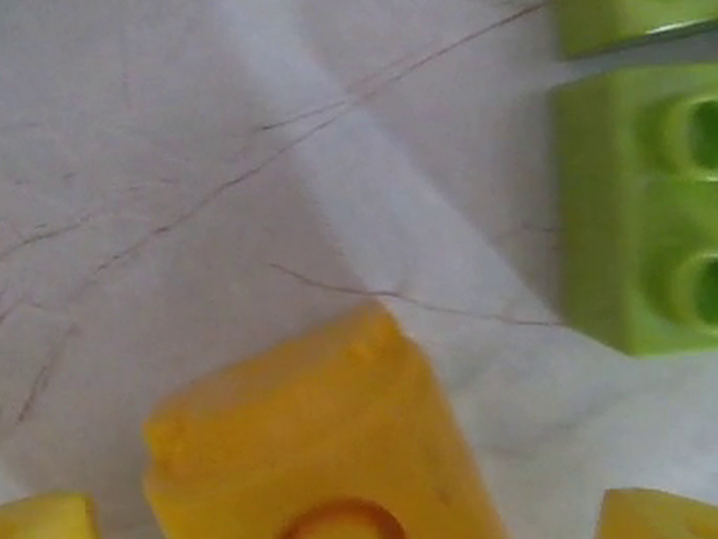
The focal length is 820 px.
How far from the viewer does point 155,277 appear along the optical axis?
101 millimetres

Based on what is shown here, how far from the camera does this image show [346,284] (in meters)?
0.10

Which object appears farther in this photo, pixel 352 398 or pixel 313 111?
pixel 313 111

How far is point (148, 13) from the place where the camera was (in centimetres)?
9.7

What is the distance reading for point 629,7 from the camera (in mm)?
85

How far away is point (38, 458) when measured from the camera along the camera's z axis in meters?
0.10

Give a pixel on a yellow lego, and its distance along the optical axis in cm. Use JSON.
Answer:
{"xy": [342, 452], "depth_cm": 7.7}

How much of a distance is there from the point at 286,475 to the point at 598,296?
4.3cm

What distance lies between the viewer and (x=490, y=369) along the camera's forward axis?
0.354ft

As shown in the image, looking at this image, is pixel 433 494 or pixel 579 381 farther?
pixel 579 381

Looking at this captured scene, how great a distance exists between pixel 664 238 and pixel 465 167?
0.089 ft

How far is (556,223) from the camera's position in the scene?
0.349ft

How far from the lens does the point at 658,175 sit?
0.09m

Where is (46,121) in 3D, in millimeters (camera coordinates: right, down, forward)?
(-38, -18, 97)

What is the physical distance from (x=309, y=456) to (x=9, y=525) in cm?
3.1

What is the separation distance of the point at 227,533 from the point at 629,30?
0.214ft

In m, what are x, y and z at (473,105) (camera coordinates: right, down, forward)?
(0.015, -0.021, 0.103)
